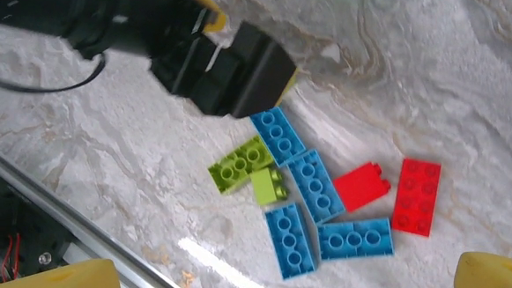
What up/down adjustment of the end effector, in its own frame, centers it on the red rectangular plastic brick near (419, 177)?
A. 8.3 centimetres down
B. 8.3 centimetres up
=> A
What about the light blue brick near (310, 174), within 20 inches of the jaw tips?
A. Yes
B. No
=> A
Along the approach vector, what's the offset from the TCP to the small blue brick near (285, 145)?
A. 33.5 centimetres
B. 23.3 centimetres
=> B
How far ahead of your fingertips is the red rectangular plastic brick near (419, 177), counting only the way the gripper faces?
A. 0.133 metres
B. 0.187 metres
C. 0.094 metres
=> B
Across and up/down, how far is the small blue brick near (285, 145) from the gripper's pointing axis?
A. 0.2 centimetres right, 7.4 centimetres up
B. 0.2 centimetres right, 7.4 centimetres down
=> B
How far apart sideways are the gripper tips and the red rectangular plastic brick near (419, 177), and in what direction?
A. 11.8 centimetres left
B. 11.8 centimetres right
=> B
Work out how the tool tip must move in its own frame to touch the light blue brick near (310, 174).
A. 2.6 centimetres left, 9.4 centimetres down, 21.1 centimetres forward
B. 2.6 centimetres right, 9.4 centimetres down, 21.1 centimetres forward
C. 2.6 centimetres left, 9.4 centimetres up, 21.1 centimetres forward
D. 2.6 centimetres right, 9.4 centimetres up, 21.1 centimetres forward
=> B
